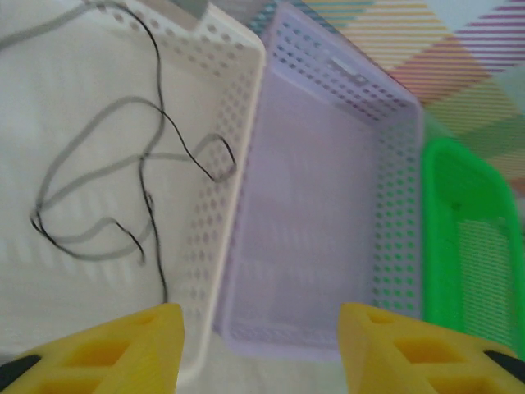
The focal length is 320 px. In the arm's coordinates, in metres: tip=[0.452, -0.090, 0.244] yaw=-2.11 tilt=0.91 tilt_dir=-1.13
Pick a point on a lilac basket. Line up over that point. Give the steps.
Lilac basket: at (326, 230)
Where the gripper would land: (106, 298)
Offset right in the image ~ 0.253 m
Offset up in the image ~ 0.076 m
Image right, in the arm's axes = (cos(yaw), sin(yaw)) = (cos(-2.11), sin(-2.11)) = (-0.513, -0.858)
Image up, in the arm's axes = (-sin(yaw), cos(yaw)) = (0.858, -0.513)
Move = offset right * image right + offset up * image up = 0.253 * (-0.513, -0.858) + 0.076 * (0.858, -0.513) = (-0.065, -0.256) m
Goal = tip + move = (0.452, -0.090) + (-0.065, -0.256) = (0.387, -0.346) m
Length of the move = sqrt((-0.065)**2 + (-0.256)**2) = 0.264 m
Lined up before moving (within 0.02 m)? 0.264 >= 0.02, so no
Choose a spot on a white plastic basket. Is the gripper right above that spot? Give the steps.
White plastic basket: at (61, 75)
Where the gripper would land: (106, 298)
Offset right in the image ~ -0.057 m
Offset up in the image ~ 0.185 m
Image right, in the arm's axes = (cos(yaw), sin(yaw)) = (cos(-2.11), sin(-2.11)) = (-0.513, -0.858)
Image up, in the arm's axes = (-sin(yaw), cos(yaw)) = (0.858, -0.513)
Move = offset right * image right + offset up * image up = -0.057 * (-0.513, -0.858) + 0.185 * (0.858, -0.513) = (0.188, -0.046) m
Goal = tip + move = (0.452, -0.090) + (0.188, -0.046) = (0.640, -0.136) m
Length of the move = sqrt(0.188**2 + (-0.046)**2) = 0.194 m
Lined up (within 0.02 m)? 0.194 >= 0.02, so no
